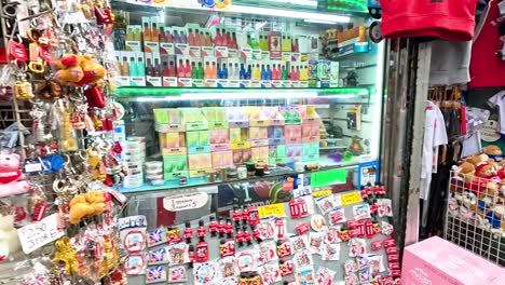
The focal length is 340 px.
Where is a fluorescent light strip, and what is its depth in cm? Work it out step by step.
Location: (241, 96)
Edge pixels: (135, 98), (355, 96)
Span in the image = sqrt((355 - 135)^2 + (98 - 96)^2) = 220 px
Real span ≈ 98.1 cm
Depth = focal length * real span / span in the image = 340 * 98.1 / 220 = 151.6 cm
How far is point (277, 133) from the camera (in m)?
1.598
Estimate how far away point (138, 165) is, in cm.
136.3
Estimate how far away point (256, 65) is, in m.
1.568
